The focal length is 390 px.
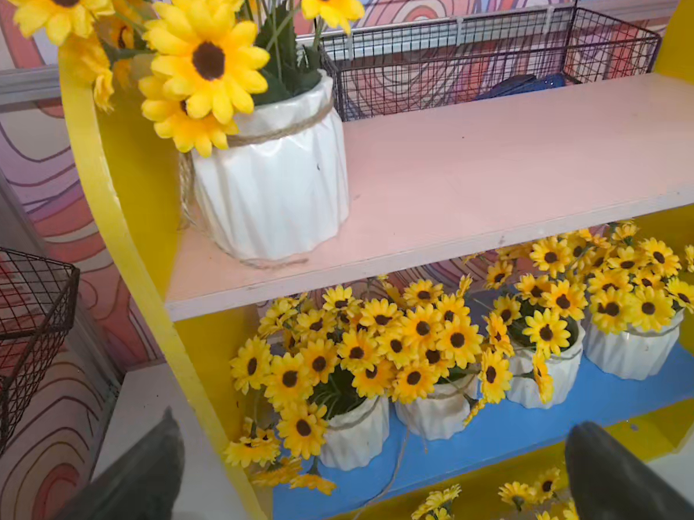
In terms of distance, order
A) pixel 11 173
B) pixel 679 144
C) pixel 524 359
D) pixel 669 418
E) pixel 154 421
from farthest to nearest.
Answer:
1. pixel 154 421
2. pixel 11 173
3. pixel 669 418
4. pixel 524 359
5. pixel 679 144

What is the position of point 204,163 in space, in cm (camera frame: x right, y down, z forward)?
(-6.9, -4.5, 19.2)

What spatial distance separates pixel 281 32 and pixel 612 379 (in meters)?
0.47

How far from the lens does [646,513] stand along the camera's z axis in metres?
0.07

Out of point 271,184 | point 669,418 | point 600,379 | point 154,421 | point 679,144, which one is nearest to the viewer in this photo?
point 271,184

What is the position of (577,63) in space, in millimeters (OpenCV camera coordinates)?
(367, -294, 572)

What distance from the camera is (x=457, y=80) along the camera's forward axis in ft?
1.81

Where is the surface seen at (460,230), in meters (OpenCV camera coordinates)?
(0.067, -0.017, 0.223)

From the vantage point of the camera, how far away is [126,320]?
0.69 meters

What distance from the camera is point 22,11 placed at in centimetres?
12.1

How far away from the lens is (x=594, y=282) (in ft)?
1.22

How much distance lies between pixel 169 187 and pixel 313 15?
14.0 centimetres

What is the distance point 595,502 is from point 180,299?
190 millimetres

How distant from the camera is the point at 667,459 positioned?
0.50m

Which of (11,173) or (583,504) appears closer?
(583,504)

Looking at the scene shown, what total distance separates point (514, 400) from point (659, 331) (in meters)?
0.15

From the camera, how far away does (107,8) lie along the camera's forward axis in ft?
0.39

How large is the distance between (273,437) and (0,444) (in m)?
0.20

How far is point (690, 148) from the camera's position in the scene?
264 millimetres

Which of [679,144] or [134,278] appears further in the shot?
[679,144]

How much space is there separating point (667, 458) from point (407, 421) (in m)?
0.37

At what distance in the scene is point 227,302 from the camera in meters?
0.21

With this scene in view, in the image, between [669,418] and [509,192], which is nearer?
[509,192]
